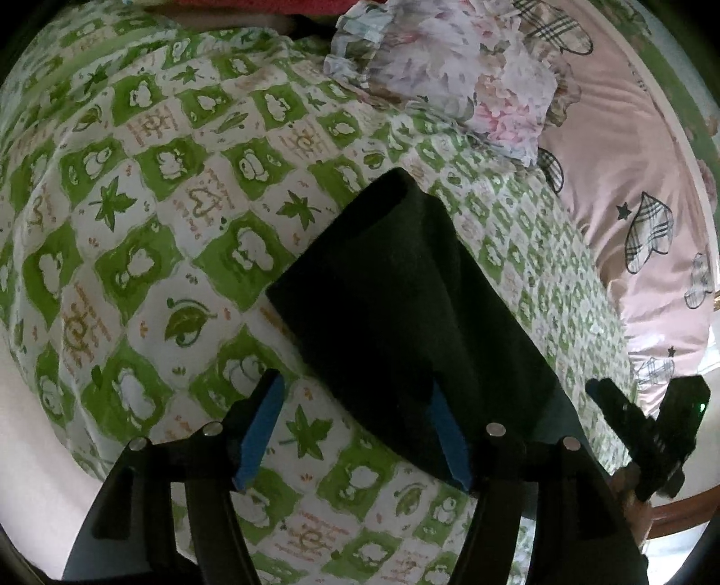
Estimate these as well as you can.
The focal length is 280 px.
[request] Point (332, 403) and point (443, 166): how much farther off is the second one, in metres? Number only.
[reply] 0.134
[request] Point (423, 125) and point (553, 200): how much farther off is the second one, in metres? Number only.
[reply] 0.138
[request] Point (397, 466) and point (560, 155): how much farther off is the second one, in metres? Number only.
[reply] 0.246
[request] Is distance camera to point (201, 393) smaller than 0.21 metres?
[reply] yes
